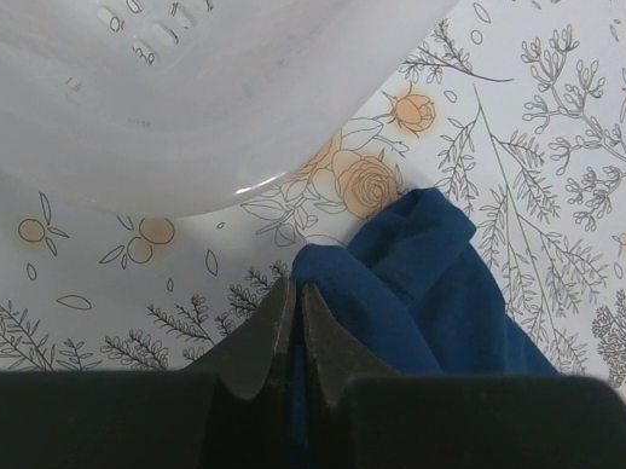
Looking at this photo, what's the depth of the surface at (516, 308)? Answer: Approximately 9.1 inches.
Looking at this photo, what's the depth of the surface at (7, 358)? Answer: Approximately 6.4 inches.
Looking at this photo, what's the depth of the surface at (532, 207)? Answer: Approximately 9.1 inches.
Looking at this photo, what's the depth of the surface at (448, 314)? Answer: Approximately 7.7 inches.
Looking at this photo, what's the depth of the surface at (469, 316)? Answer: Approximately 7.7 inches.
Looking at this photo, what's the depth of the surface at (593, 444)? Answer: Approximately 1.2 inches.
